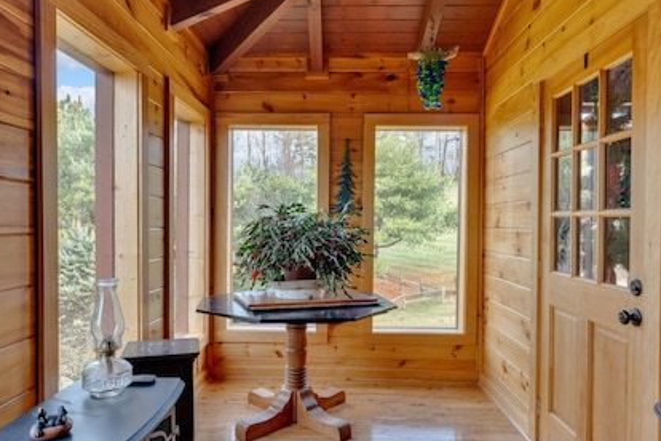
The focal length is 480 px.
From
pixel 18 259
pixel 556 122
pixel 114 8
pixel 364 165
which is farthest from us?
pixel 364 165

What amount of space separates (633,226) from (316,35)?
2240 mm

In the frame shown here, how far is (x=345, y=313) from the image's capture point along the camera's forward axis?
2.42 metres

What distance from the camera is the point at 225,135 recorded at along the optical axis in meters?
3.52

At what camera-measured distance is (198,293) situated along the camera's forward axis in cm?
343

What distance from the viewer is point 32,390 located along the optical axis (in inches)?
57.8

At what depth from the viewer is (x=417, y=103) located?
3.49 meters

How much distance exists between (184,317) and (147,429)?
7.26 ft

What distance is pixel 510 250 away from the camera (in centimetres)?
298

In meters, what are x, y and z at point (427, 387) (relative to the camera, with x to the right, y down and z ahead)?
(0.69, 1.19, 3.40)

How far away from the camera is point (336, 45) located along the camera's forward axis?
11.3ft

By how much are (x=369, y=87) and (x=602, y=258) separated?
206 centimetres

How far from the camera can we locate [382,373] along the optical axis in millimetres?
3498

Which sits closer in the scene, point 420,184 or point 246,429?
point 246,429

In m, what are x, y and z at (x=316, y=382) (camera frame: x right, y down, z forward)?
(-0.10, 1.18, 3.45)

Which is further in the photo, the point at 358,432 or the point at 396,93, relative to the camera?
the point at 396,93

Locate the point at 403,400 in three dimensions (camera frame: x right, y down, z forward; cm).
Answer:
(48, 120, 316)

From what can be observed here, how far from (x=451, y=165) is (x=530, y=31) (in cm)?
110

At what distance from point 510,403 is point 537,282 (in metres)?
0.86

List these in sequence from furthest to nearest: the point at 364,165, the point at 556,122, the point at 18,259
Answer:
the point at 364,165
the point at 556,122
the point at 18,259

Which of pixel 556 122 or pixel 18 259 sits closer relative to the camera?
pixel 18 259

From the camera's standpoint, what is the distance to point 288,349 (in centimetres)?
285

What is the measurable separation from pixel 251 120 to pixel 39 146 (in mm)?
2118
